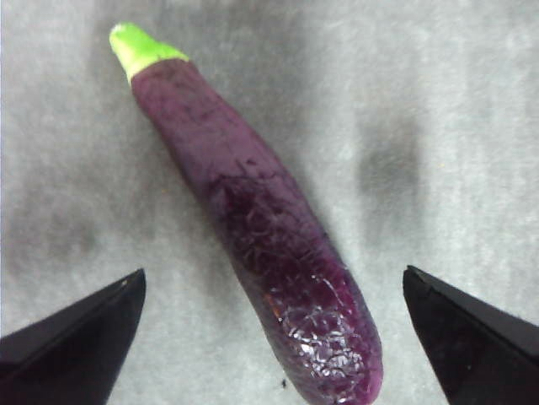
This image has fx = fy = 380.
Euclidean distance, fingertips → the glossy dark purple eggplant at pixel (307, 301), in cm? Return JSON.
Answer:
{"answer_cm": 1.5}
